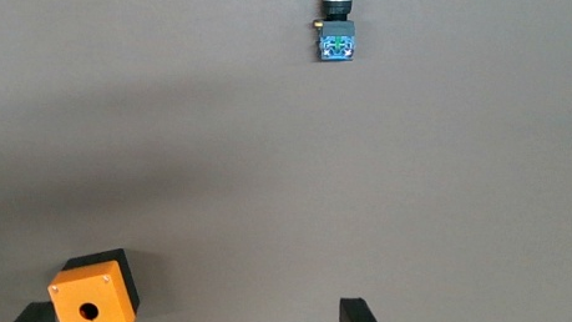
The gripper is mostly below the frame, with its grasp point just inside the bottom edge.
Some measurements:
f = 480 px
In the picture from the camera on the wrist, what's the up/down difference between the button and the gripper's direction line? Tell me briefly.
That's 131 millimeters up, gripper frame.
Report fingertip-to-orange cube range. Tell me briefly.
My estimate: 404 millimeters.
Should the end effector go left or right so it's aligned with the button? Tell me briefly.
It's right for the button.
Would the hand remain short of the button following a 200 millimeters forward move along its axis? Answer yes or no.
yes
